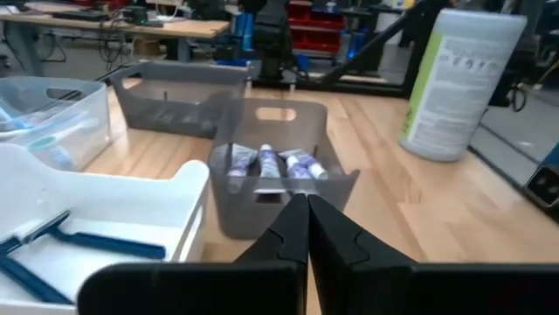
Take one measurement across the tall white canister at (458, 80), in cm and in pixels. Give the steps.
True size ≈ 10.7 cm
Endpoints: (421, 63), (490, 95)
Apparent size = √((490 − 421)² + (95 − 63)²) = 76 px
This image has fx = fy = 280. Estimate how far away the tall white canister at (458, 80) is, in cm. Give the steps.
Depth = focal length × true size ÷ apparent size = 280 × 10.7 ÷ 76 = 39.4 cm
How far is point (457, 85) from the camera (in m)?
0.394
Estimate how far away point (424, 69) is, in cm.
43.2
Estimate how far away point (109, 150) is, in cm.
40.2
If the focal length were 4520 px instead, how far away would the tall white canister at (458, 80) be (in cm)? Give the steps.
Depth = focal length × true size ÷ apparent size = 4520 × 10.7 ÷ 76 = 636.4 cm
